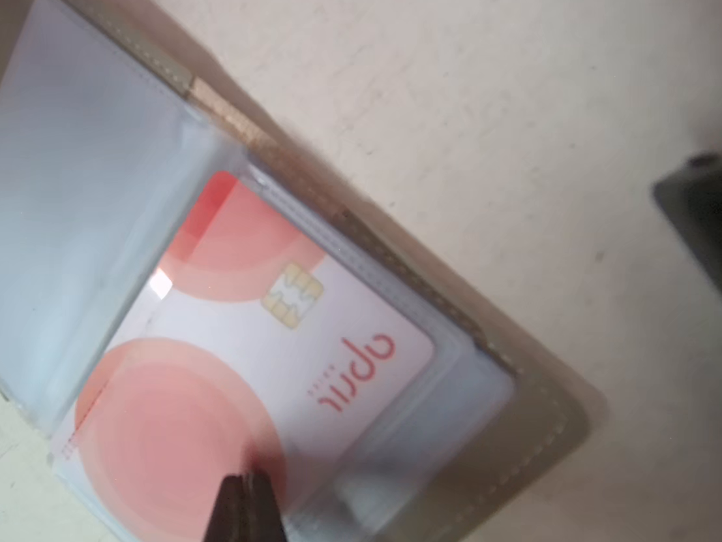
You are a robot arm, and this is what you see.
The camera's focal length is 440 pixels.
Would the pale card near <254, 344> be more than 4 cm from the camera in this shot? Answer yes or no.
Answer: yes
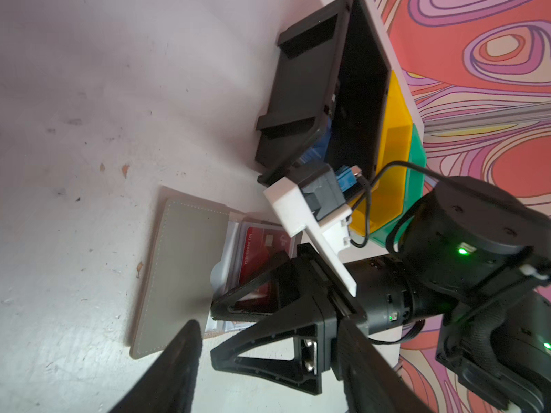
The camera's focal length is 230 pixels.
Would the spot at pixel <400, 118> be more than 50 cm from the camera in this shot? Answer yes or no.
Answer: no
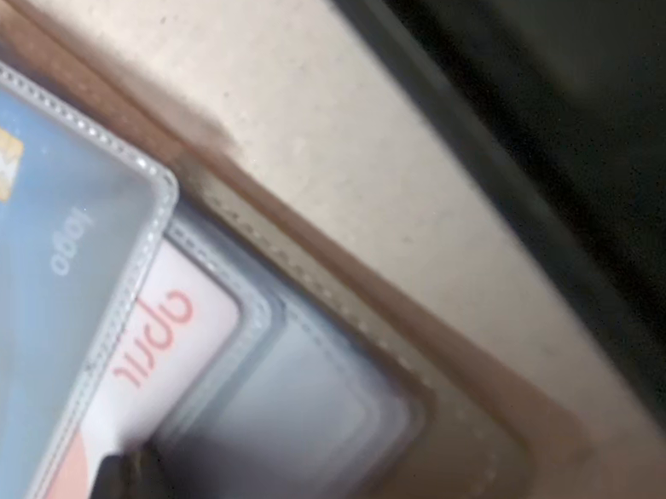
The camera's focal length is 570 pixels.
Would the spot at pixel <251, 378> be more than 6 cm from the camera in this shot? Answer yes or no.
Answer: yes
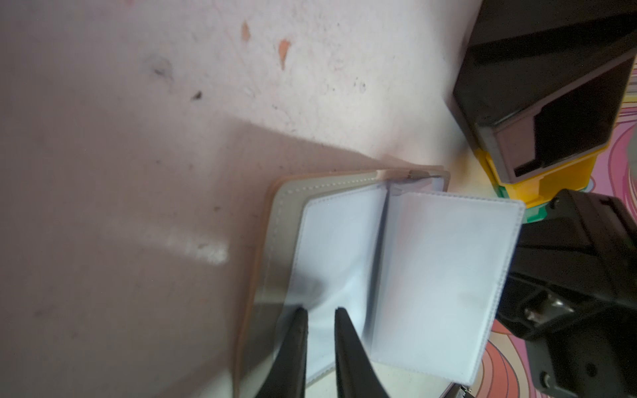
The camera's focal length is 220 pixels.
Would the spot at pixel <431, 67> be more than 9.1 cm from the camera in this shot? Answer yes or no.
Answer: yes
